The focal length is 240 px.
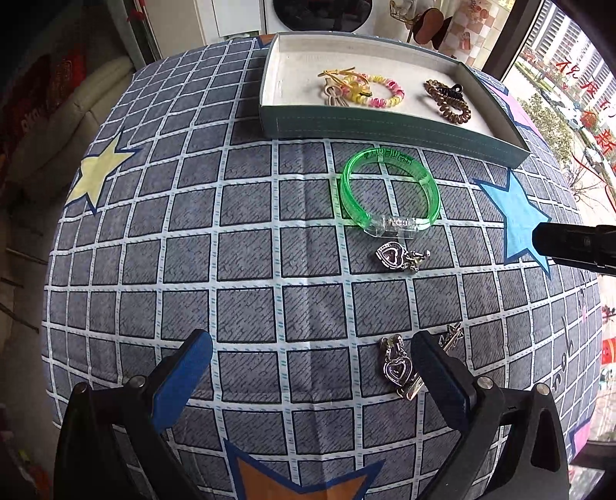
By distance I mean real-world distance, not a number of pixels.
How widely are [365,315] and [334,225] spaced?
0.210 feet

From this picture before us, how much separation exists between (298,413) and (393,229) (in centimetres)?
13.4

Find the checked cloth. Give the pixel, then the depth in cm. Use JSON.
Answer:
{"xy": [246, 239], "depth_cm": 15.8}

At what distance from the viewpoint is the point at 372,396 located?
0.131 meters

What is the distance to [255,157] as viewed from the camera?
177 mm

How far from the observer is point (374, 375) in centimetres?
13.5

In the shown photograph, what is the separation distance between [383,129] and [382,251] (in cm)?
10.5

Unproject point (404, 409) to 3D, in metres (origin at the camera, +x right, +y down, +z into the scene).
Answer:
(0.063, 0.098, 0.128)

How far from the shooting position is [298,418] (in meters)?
0.126

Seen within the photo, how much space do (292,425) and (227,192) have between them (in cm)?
17.1

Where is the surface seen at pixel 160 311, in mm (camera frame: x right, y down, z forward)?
(-106, 34, 142)

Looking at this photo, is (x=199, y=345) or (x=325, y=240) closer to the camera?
(x=199, y=345)

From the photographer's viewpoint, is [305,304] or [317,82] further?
[317,82]

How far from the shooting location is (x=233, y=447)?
11.8 cm

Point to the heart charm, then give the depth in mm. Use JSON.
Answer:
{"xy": [399, 371], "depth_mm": 134}

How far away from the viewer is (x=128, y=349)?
0.435ft

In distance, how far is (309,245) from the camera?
0.515 feet

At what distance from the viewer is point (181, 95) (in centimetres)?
20.7

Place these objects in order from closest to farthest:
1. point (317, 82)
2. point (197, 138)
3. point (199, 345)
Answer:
1. point (199, 345)
2. point (197, 138)
3. point (317, 82)
